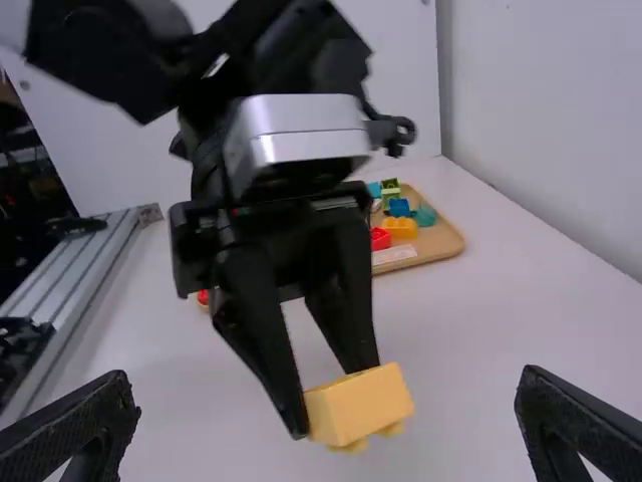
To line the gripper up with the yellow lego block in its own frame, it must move 4 cm down.
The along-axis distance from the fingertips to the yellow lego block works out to 3 cm.
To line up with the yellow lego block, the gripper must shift right.
